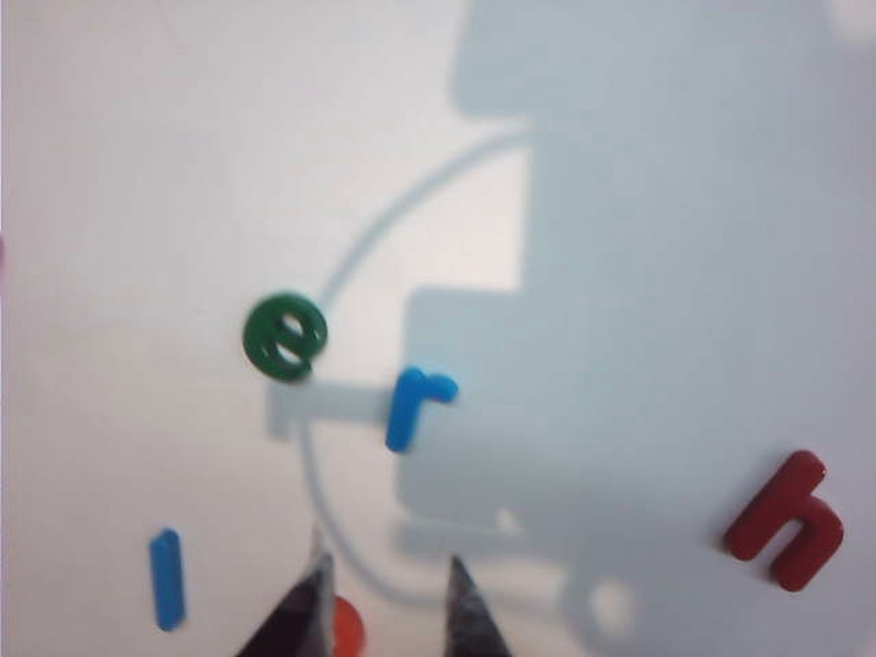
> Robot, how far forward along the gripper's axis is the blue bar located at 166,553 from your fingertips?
6.5 centimeters
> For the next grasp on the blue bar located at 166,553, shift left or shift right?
left
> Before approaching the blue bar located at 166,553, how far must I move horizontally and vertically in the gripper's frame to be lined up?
left: 7.9 centimeters, down: 8.0 centimeters
